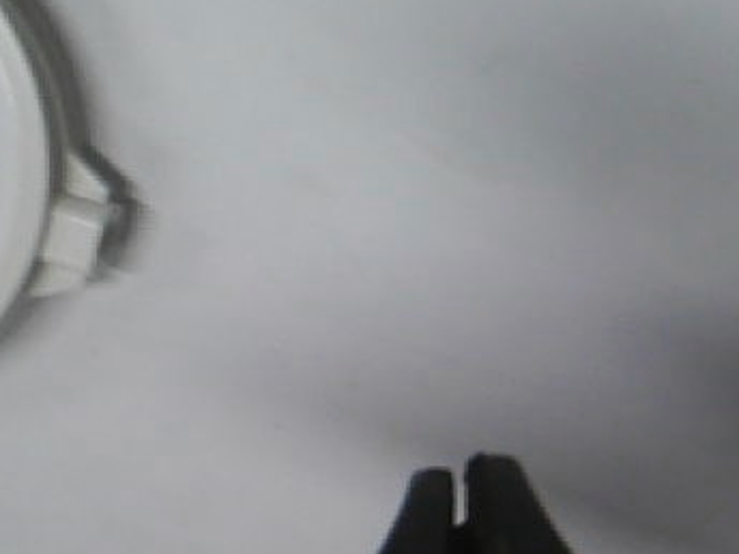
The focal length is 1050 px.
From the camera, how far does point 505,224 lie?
0.237 meters

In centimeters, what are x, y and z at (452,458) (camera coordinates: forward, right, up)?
(24.9, 2.0, -4.3)

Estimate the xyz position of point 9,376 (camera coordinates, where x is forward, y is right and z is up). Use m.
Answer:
(0.254, -0.082, -0.023)

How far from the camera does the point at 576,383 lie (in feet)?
0.796

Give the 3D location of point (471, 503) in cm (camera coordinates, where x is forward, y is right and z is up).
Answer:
(10.4, 1.0, -2.2)

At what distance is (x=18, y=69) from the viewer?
22.9 cm

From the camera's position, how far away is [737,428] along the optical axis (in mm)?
240

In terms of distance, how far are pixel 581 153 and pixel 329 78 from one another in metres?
0.058

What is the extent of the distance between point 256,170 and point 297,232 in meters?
0.017

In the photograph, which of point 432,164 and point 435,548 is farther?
point 432,164

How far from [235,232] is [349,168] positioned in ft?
0.098

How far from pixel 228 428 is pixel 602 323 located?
0.298 ft

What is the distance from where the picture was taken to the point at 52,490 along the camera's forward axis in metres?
0.258

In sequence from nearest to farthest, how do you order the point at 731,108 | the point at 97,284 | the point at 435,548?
1. the point at 435,548
2. the point at 731,108
3. the point at 97,284

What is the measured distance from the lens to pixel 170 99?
23.8 cm

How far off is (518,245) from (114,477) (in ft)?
0.360

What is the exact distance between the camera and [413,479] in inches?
4.34

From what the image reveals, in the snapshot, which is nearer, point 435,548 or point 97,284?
point 435,548

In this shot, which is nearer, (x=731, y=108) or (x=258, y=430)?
(x=731, y=108)

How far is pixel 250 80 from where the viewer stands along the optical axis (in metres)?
0.235

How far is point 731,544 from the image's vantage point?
24.6cm

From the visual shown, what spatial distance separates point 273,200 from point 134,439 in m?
0.066

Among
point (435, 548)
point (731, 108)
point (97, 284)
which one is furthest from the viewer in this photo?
point (97, 284)
